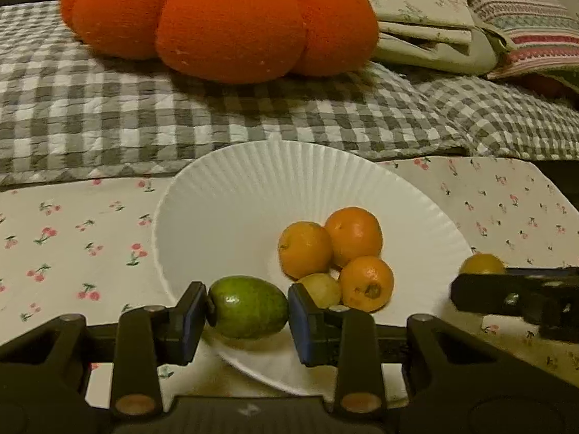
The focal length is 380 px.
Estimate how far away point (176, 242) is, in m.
0.213
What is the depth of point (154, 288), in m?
0.229
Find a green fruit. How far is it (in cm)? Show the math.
Pixel: (251, 309)
Edges: (248, 276), (248, 338)
Apparent size = 338 - 276 = 62 px
Actual size ≈ 2.4 cm
Distance = focal length * actual size / apparent size = 380 * 2.4 / 62 = 14.7 cm
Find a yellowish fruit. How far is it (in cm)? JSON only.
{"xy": [483, 263], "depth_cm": 16.5}
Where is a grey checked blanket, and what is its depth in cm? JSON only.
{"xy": [22, 105], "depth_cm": 28.7}
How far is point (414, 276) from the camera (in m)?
0.247
